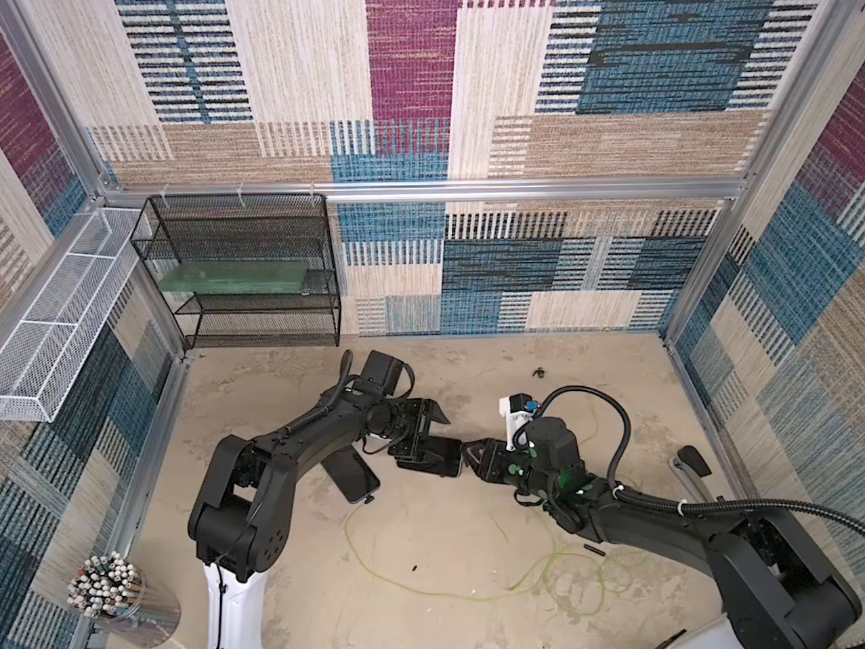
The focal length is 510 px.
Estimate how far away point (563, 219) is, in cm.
104.5
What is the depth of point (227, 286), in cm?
97.4
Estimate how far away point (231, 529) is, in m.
0.54
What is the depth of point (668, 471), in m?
1.00
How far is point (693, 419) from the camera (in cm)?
109.2
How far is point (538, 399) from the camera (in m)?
0.82
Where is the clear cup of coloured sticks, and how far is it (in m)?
(110, 589), 0.684 m
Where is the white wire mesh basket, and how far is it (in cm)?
(79, 288), 84.2 cm
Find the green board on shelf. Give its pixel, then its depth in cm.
(183, 278), 104.1 cm
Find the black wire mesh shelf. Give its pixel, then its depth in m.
(246, 267), 1.093 m
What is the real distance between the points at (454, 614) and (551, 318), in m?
0.73
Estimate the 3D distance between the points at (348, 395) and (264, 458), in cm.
20.1
